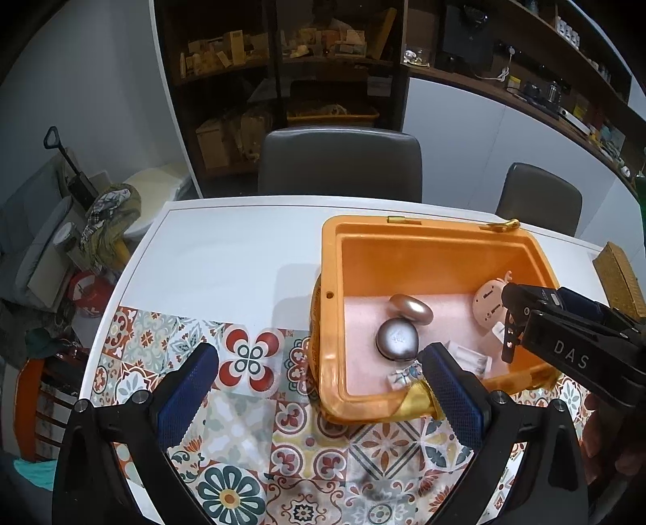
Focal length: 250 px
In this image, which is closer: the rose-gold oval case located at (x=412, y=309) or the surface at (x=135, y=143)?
rose-gold oval case located at (x=412, y=309)
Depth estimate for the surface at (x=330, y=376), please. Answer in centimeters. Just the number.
16.4
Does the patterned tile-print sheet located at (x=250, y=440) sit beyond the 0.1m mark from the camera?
yep
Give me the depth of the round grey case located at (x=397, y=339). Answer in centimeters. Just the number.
28.9
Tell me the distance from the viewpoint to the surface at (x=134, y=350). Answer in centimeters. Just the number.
31.1
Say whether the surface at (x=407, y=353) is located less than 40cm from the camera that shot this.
yep
